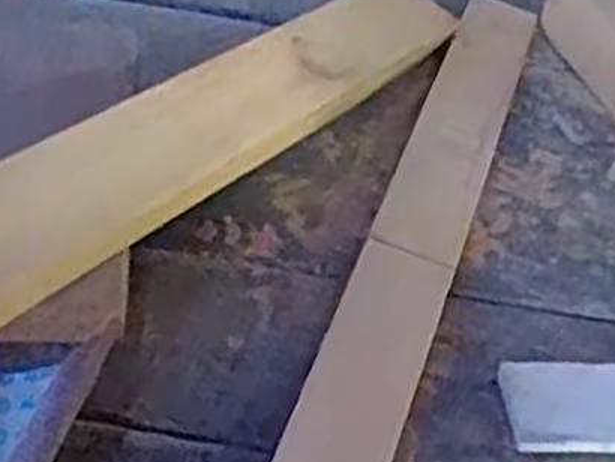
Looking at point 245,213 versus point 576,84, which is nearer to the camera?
point 245,213

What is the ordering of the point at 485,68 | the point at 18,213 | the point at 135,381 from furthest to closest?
the point at 485,68 → the point at 135,381 → the point at 18,213

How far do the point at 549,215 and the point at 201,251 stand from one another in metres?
0.215

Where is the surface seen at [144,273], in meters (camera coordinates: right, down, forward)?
(-0.093, 0.024, 0.578)

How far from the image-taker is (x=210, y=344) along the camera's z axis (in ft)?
1.784

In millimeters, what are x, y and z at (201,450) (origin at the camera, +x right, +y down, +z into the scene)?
(-52, 108, 498)

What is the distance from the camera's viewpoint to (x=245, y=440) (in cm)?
50.5

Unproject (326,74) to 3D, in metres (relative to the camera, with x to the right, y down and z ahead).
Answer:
(0.011, -0.098, 0.644)

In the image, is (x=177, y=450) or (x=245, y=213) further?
(x=245, y=213)

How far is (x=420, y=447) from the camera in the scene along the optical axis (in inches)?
19.80

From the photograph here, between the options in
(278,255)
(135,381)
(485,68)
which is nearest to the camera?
(135,381)

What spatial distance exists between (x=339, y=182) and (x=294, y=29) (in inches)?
4.19

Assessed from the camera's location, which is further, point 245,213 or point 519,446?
point 245,213

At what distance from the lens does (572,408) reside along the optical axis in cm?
52.9

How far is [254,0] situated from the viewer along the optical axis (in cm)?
84.0

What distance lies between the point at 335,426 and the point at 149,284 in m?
0.148

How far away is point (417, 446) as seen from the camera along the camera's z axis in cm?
50.4

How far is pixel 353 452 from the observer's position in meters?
0.480

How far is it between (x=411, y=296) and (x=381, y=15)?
23.1 cm

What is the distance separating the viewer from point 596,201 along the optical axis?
0.657 m

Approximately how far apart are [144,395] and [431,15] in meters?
0.360

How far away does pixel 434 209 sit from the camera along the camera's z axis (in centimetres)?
60.8

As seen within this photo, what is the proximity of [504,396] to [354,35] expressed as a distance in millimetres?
266
